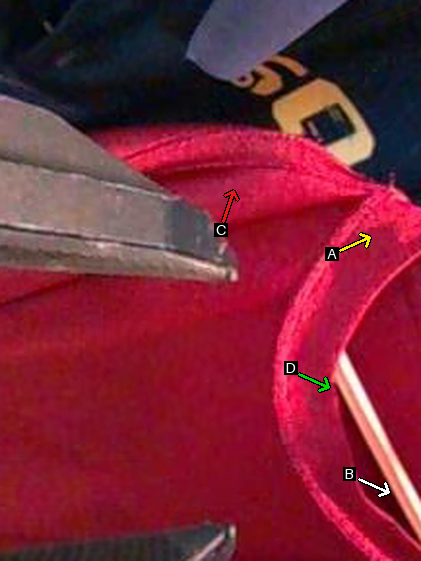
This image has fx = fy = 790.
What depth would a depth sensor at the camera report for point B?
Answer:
10 in
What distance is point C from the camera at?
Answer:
10 in
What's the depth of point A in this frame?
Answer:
10 in
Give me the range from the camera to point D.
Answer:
10 in
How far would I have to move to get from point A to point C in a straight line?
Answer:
2 in
